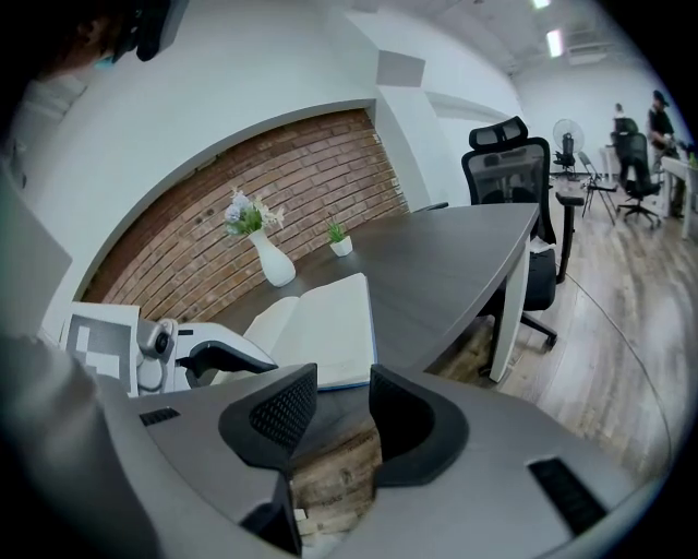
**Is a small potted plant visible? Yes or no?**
yes

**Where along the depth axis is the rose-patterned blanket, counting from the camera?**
no rose-patterned blanket in this image

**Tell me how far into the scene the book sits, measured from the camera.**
23.1 cm

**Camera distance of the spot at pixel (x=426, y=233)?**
35.6 cm

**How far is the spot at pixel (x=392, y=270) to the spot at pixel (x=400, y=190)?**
92.5 cm

